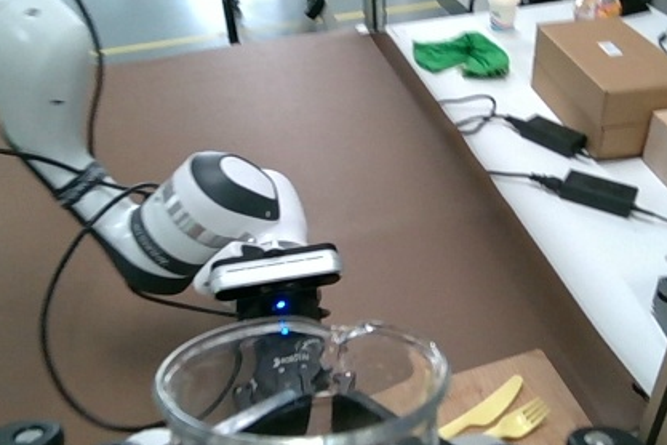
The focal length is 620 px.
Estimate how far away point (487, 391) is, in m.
0.650
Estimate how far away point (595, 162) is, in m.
1.020
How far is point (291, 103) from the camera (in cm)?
123.8
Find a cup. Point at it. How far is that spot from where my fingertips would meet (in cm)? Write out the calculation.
Where the fingertips would meet: at (331, 399), depth ≈ 16.4 cm
Cup: at (301, 420), depth ≈ 13.2 cm
Ahead = object depth − fingertip depth = 13.2 − 16.4 = -3.2 cm
Right of the fingertips ≈ -0.4 cm
Down from the fingertips ≈ -0.7 cm
Total distance = √(ahead² + right² + down²) = √((-3.2)² + (-0.4)² + (-0.7)²) = 3.3 cm
